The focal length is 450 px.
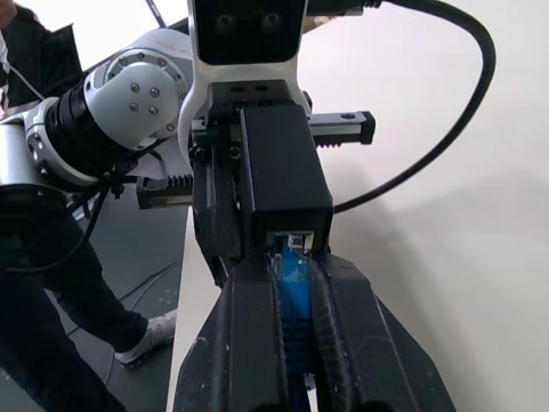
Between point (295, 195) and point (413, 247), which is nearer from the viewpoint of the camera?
point (295, 195)

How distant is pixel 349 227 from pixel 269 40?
167 mm

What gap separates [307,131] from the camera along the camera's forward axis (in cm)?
12.5

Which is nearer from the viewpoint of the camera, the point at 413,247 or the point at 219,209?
the point at 219,209

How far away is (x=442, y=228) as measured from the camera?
0.918 ft

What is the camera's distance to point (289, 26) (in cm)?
16.2

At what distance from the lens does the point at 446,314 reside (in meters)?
0.234

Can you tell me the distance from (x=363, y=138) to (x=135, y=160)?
17.2cm

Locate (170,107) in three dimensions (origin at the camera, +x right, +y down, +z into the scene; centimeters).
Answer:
(-6.2, -5.8, 26.5)

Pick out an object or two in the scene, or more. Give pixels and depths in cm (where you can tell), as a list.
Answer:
- person (21,55)
- box (282,170): 11.1 cm
- blue Ethernet cable (293,296)

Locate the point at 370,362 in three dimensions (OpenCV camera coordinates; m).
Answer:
(0.013, 0.022, 0.062)

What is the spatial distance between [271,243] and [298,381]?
0.035 metres

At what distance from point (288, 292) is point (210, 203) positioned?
0.234 feet

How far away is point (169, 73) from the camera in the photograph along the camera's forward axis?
0.845 ft

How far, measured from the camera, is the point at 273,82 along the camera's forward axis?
7.23 inches

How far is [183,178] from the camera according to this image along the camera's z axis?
19.7 centimetres

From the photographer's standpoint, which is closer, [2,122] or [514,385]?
[514,385]

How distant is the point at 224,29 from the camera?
0.158m
